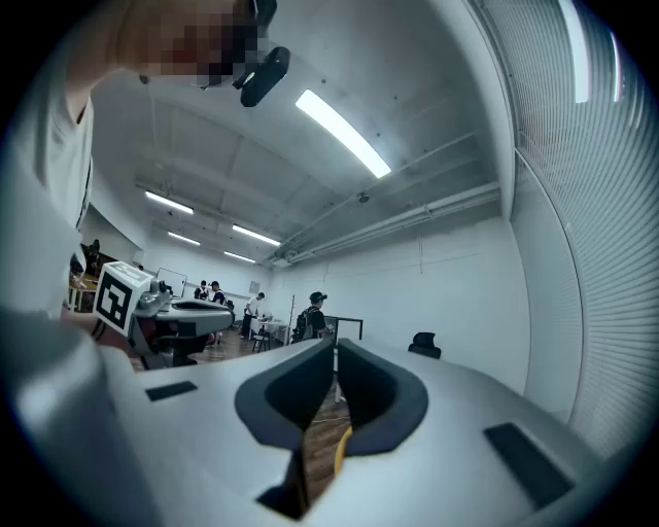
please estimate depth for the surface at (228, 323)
18.2 cm or so.
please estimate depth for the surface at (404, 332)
214.8 cm or so.
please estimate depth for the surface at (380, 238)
306.4 cm or so.
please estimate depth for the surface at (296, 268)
551.6 cm or so.
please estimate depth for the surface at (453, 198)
158.4 cm or so.
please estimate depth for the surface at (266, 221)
418.5 cm or so.
